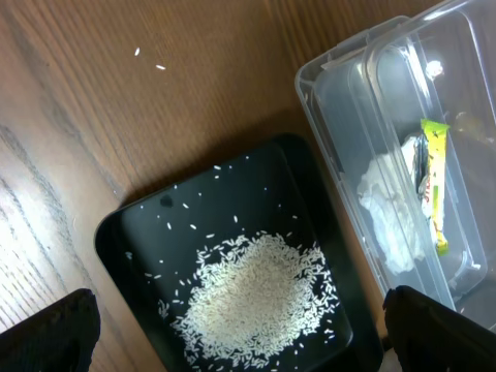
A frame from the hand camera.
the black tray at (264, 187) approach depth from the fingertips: 22 cm
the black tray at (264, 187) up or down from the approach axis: Down
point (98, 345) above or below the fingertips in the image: Below
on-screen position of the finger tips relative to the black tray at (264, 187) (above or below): Below
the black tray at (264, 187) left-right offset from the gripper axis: Right by 2 cm
